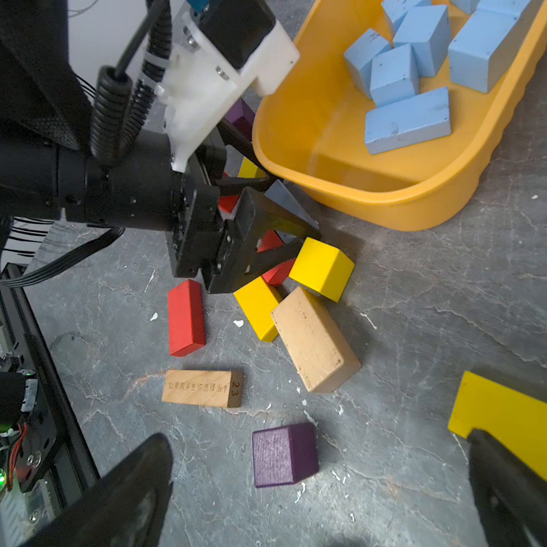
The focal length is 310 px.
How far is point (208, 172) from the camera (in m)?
0.203
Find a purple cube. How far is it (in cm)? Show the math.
Position in the image: (283, 447)
Edges: (253, 458), (316, 451)
Size in the image = √((316 − 253)² + (458 − 451)²) = 63 px
True size ≈ 3.9 cm
Distance = focal length × true size ÷ size in the image = 310 × 3.9 ÷ 63 = 19.2 cm
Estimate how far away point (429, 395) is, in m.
0.179
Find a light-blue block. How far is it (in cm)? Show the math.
Position in the image: (408, 122)
Edges: (365, 132), (449, 110)
Size in the image = √((449 − 365)² + (132 − 110)²) = 87 px
True size ≈ 6.0 cm
Distance = focal length × true size ÷ size in the image = 310 × 6.0 ÷ 87 = 21.4 cm
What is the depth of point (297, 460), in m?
0.179
